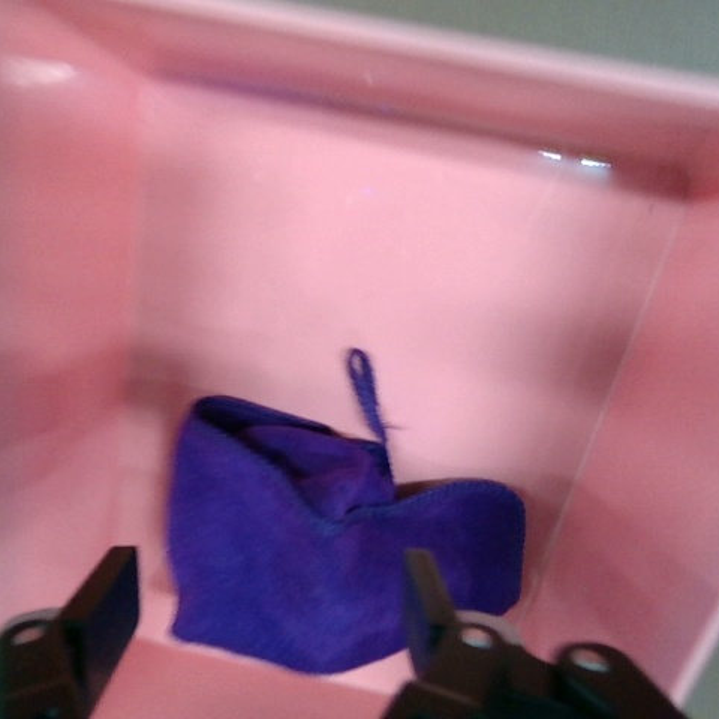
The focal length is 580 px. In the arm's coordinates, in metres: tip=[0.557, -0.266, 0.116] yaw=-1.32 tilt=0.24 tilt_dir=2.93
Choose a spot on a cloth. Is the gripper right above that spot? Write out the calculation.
Cloth: pixel (325, 547)
Going straight down, the gripper lands at: (314, 407)
Gap right in the image ≈ 0.009 m
Gap up in the image ≈ -0.044 m
Image right, in the arm's axes = (cos(yaw), sin(yaw)) = (cos(-1.32), sin(-1.32)) = (0.248, -0.969)
Image up, in the arm's axes = (-sin(yaw), cos(yaw)) = (0.969, 0.248)
Move = gap right × image right + gap up × image up = 0.009 × (0.248, -0.969) + (-0.044) × (0.969, 0.248) = (-0.040, -0.020) m
New position = tip + move = (0.557, -0.266) + (-0.040, -0.020) = (0.517, -0.286) m
Length of the move = √((-0.040)² + (-0.020)²) = 0.045 m
Lined up (within 0.02 m)? 0.045 ≥ 0.02, so no
